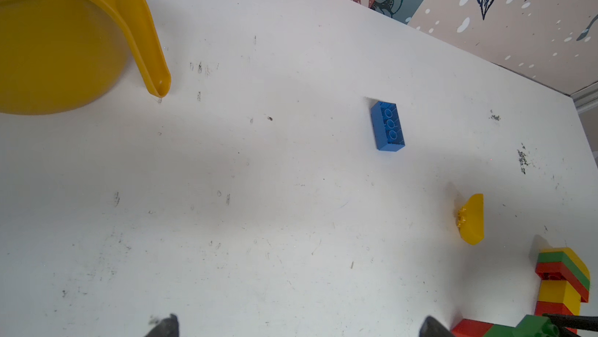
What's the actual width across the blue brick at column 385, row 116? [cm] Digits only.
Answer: 4.0
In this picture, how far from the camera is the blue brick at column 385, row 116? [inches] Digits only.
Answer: 13.8
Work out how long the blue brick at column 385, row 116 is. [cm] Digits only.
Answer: 7.1
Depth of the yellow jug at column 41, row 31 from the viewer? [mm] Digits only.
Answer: 158
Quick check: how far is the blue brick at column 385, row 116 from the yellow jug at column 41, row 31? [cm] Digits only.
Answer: 34.7
